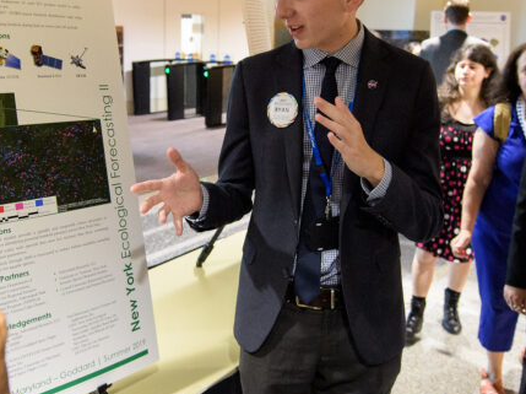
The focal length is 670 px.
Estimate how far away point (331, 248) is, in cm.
146.2
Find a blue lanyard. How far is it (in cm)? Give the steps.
Location: (316, 142)
Edge pixels: (327, 198), (334, 70)
Size in the image = sqrt((334 - 327)^2 + (198 - 70)^2) = 128 px
Physical size: about 27.6 cm
Distance from the camera = focal length * physical size / size in the image = 670 * 27.6 / 128 = 144.5 cm
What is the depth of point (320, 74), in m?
1.519
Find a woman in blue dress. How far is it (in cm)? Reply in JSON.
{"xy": [500, 190], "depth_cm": 250.1}
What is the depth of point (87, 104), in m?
1.434
